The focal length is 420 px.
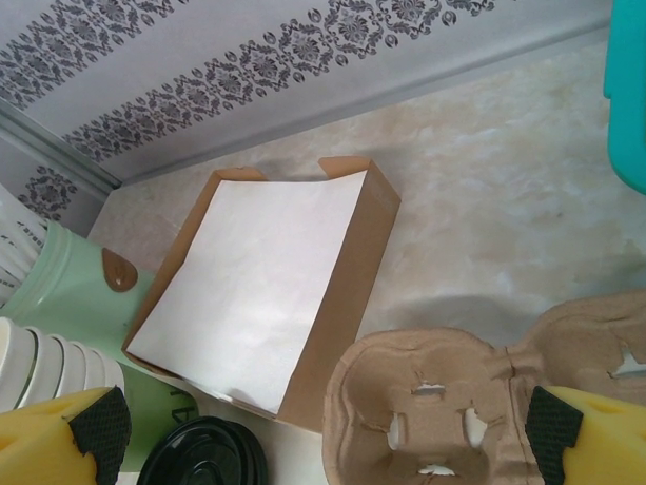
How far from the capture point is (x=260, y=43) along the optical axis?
1.527ft

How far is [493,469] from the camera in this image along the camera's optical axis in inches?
8.06

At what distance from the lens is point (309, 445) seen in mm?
299

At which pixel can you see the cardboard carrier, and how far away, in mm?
(411, 363), 253 mm

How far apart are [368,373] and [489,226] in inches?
5.68

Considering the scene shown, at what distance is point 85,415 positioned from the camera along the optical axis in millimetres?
79

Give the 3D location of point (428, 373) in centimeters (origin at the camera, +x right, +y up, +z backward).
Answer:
(6.6, -8.2, -25.6)

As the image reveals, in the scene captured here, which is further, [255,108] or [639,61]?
[255,108]

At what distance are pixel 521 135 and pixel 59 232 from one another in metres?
0.404

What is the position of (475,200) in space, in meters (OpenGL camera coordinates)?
(0.121, 0.033, -0.328)

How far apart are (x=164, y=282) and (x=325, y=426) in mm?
247

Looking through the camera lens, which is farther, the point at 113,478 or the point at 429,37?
the point at 429,37

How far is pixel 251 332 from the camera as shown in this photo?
0.328 metres

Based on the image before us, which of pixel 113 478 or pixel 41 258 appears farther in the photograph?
pixel 41 258

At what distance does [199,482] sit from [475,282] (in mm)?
246

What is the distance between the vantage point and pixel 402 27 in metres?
0.415

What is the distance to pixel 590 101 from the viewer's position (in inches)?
12.47

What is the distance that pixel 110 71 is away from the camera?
54.8 cm
